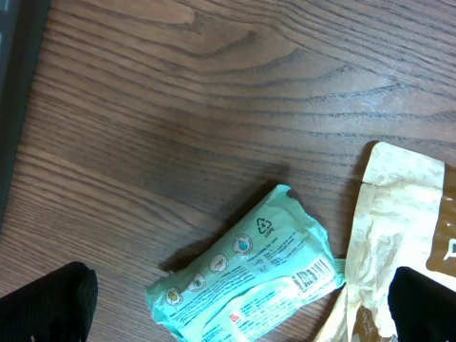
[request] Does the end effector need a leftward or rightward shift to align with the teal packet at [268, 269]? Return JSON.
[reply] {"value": "right"}
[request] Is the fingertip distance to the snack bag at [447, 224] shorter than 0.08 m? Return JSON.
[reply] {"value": false}
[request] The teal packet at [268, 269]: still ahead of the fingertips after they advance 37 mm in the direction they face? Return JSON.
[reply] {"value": true}
